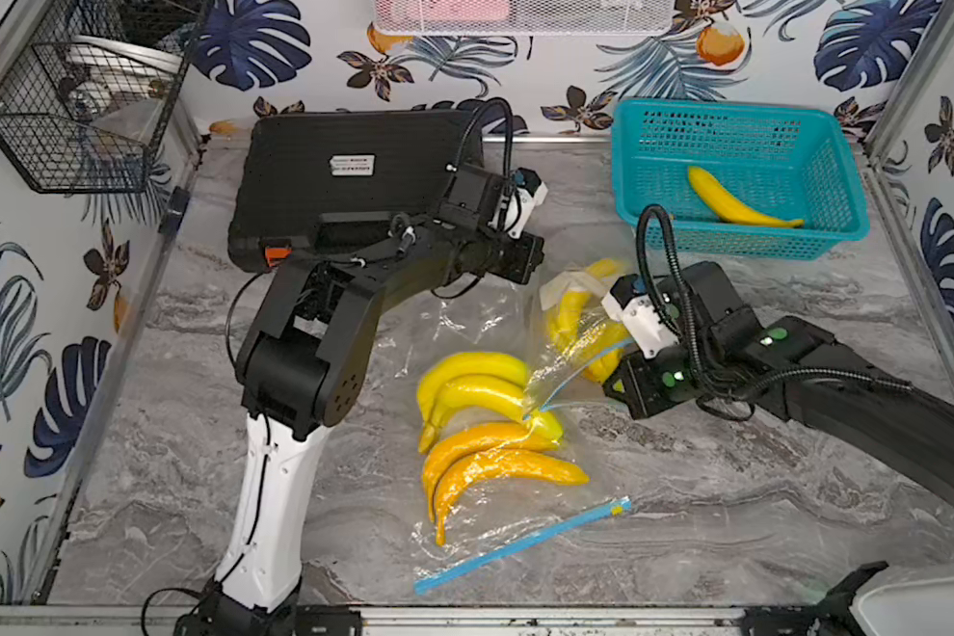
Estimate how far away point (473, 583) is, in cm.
81.0
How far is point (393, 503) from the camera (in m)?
0.86
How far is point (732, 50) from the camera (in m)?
1.14
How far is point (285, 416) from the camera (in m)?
0.60
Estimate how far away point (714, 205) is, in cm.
113.0
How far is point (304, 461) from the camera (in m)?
0.62
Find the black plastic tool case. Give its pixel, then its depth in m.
(343, 178), 1.092 m
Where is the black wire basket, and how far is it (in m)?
(76, 89), 0.851 m
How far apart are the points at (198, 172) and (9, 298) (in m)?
0.46
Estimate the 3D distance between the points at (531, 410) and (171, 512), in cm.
44.7
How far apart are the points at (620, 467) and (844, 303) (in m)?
0.43
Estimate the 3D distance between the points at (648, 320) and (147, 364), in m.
0.68
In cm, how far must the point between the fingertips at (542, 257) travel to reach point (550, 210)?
13.7
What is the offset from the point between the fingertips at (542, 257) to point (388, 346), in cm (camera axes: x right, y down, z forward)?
-20.7, 11.2, -8.8
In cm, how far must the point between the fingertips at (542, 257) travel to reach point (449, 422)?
26.7
